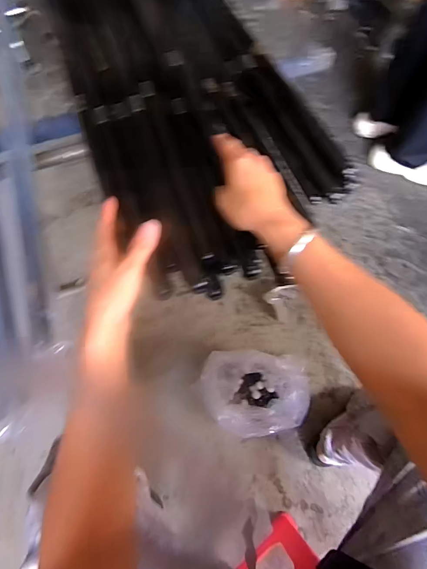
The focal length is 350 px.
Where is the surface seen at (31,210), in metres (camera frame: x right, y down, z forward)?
(-0.259, -0.104, 0.489)

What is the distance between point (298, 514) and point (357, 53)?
172.8 centimetres

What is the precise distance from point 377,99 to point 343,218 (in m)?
0.445

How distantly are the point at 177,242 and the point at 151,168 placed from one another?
11.4cm

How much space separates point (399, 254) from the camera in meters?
1.096

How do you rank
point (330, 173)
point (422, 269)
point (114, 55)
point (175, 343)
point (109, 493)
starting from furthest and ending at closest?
1. point (422, 269)
2. point (175, 343)
3. point (114, 55)
4. point (330, 173)
5. point (109, 493)

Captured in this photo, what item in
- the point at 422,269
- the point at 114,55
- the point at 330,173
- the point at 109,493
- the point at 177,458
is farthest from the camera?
the point at 422,269

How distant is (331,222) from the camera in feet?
3.815

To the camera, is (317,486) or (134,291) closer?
(134,291)

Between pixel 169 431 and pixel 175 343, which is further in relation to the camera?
pixel 175 343

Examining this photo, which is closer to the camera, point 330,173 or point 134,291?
point 134,291

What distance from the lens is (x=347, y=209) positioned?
1.146m

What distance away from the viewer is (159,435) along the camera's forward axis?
0.820 meters

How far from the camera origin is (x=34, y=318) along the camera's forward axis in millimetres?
401

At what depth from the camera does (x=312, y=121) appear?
0.518 metres

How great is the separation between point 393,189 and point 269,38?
4.019 feet

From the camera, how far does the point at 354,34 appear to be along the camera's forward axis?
1518 millimetres

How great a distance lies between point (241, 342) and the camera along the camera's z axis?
3.101 feet

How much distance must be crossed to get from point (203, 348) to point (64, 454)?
2.060 ft

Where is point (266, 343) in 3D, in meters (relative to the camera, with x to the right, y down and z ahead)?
(0.146, 0.164, 0.947)

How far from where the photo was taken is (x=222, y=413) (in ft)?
2.616

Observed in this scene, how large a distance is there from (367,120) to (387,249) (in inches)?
19.65

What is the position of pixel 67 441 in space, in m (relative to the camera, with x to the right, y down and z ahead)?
(-0.131, 0.141, 0.307)
